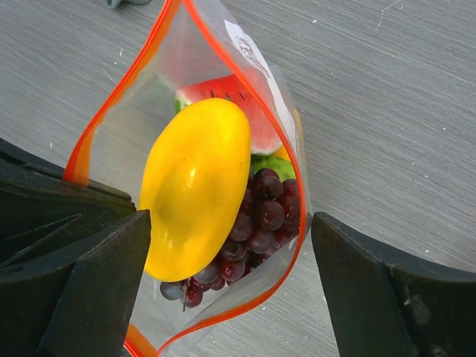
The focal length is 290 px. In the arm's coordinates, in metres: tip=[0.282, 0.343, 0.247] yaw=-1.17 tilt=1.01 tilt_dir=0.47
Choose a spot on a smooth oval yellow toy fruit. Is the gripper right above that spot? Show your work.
Smooth oval yellow toy fruit: pixel (197, 166)
Where the gripper would land: (233, 217)
Gap right in the picture ≈ -0.016 m
Gap up in the picture ≈ 0.025 m
Picture right, in the arm's axes = (cos(yaw), sin(yaw)) = (cos(-1.17), sin(-1.17)) = (0.390, -0.921)
Picture up, in the arm's axes = (-sin(yaw), cos(yaw)) = (0.921, 0.390)
Move = gap right × picture right + gap up × picture up = -0.016 × (0.390, -0.921) + 0.025 × (0.921, 0.390) = (0.017, 0.024) m
Target = tip + move = (0.282, 0.343) + (0.017, 0.024) = (0.299, 0.367) m
Distance to move = √(0.017² + 0.024²) = 0.029 m
Lined up (within 0.02 m)? 0.029 ≥ 0.02, so no
